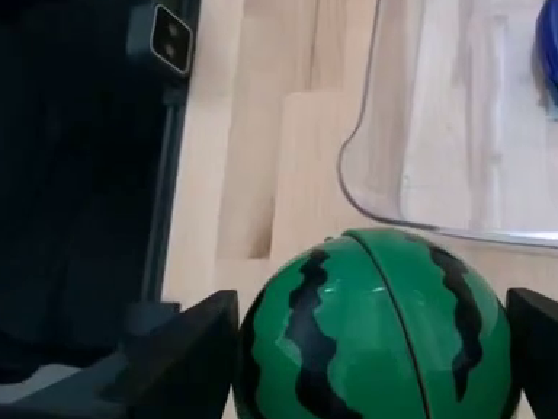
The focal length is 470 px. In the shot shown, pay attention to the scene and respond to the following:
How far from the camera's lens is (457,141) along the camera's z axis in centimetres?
27.6

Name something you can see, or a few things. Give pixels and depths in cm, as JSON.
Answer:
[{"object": "melon", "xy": [378, 357], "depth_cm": 7.5}, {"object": "tupperware", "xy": [542, 125], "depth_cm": 25.9}]

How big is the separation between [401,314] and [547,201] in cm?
21.6

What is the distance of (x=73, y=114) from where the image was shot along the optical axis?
0.422 m

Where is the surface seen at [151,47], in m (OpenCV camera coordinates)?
(-0.084, -0.109, 0.332)

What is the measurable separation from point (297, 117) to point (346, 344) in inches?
10.08

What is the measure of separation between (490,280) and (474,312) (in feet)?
0.628

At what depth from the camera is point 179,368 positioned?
7.3 cm

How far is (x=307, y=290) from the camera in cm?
8.5

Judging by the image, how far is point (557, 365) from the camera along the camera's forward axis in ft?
0.264

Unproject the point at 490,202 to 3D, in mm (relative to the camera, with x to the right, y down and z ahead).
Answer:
(121, -4, 262)

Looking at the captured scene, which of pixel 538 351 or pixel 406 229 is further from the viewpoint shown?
pixel 406 229

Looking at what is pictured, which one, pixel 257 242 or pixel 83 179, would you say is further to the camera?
pixel 83 179

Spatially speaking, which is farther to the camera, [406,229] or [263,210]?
[263,210]

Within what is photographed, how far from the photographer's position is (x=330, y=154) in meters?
0.305

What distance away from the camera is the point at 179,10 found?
360 mm

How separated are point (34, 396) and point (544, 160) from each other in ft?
0.880

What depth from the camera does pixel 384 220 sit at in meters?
0.283
